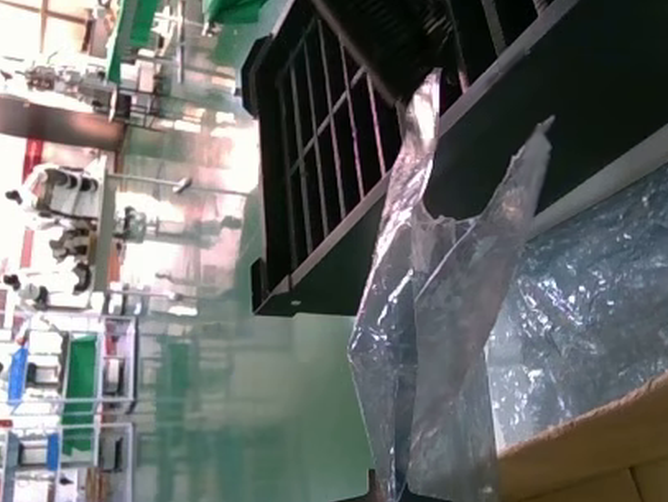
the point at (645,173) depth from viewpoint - 44.4cm
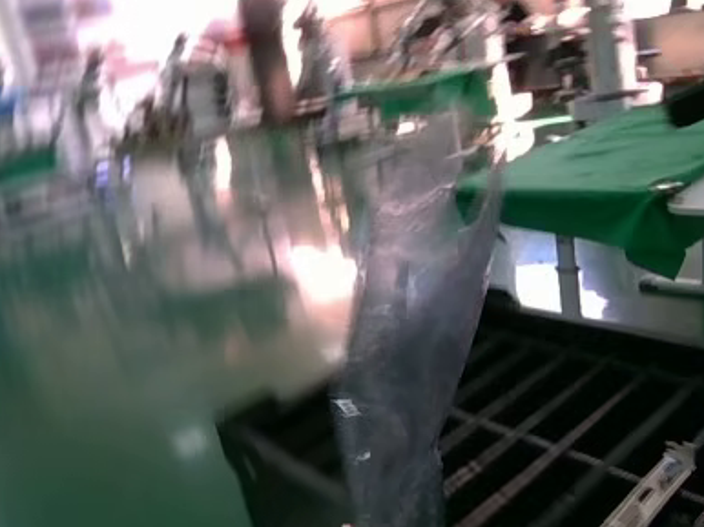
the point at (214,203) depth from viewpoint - 608.9cm
